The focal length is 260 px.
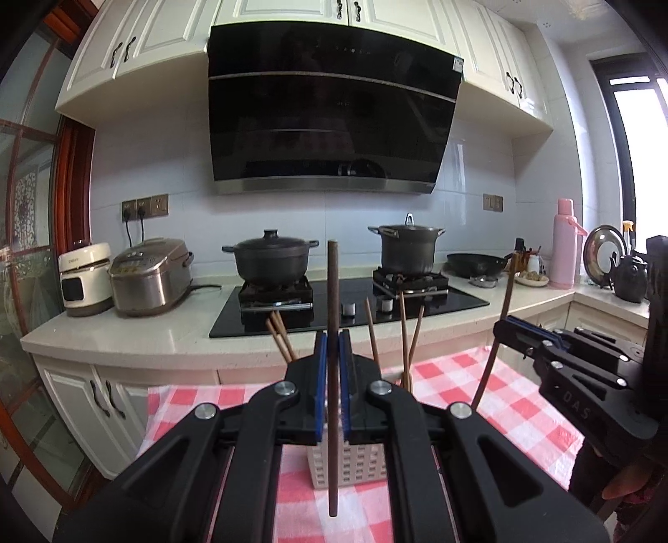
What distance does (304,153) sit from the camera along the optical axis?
0.845 metres

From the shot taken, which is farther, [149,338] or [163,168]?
[163,168]

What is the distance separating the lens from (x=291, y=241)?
73.8 centimetres

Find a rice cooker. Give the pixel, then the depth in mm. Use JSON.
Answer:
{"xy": [150, 276], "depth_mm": 614}

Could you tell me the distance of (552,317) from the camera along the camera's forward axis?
0.755 meters

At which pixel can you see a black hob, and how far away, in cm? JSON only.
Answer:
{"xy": [351, 305], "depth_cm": 63.9}

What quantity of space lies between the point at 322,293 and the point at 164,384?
568mm

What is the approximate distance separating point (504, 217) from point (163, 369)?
5.688 ft

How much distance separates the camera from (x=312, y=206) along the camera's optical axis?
3.438ft

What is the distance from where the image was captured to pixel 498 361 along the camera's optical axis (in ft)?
1.801

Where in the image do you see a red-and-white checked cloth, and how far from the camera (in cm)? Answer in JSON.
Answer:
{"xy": [451, 376], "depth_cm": 52.0}

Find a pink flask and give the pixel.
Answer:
[564, 247]

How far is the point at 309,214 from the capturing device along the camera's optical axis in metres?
1.052

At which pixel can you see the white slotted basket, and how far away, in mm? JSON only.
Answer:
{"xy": [355, 464], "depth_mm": 255}

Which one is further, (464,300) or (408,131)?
(408,131)

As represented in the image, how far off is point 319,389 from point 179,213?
1099 mm

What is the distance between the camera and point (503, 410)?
0.371 meters

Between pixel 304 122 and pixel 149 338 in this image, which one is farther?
pixel 304 122

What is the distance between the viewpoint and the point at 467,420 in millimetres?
62

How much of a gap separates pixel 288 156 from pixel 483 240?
1.122 meters

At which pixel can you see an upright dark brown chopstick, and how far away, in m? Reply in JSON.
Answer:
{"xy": [333, 284], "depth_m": 0.127}

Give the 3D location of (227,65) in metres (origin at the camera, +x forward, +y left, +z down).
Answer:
(0.557, 0.332, -0.657)

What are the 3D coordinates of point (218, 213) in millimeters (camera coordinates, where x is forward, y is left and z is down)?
(968, 471, -252)
